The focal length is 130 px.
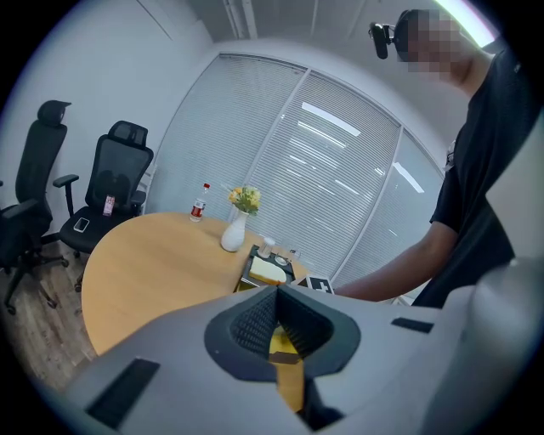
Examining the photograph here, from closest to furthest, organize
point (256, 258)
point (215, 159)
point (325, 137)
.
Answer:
point (256, 258) → point (325, 137) → point (215, 159)

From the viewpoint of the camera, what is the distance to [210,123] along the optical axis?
964 mm

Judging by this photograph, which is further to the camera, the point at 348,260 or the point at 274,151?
the point at 348,260

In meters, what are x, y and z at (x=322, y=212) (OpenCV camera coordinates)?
(0.408, -0.047, 1.043)

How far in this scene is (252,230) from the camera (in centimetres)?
110.4

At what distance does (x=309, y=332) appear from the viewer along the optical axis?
61mm

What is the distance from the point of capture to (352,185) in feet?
3.24

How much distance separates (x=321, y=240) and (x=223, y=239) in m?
0.83

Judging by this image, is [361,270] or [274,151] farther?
[361,270]

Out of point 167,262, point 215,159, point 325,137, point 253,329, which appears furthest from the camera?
point 215,159

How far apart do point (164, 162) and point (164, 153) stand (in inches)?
4.10

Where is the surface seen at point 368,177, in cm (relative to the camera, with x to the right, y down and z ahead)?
(83.6, -36.0, 96.1)

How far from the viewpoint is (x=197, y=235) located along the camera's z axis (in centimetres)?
56.4

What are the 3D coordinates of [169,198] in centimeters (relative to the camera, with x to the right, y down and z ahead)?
(-108.1, -20.8, 110.4)

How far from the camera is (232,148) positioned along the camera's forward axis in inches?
39.43

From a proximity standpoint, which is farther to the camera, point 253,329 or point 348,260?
point 348,260

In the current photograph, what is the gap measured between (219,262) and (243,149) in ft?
3.03

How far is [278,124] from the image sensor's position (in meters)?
0.94

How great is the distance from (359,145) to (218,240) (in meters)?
1.33

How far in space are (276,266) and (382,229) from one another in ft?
3.78

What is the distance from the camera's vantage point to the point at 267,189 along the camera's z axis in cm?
104.1

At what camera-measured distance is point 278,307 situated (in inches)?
3.71

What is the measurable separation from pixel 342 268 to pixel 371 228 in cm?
45.8
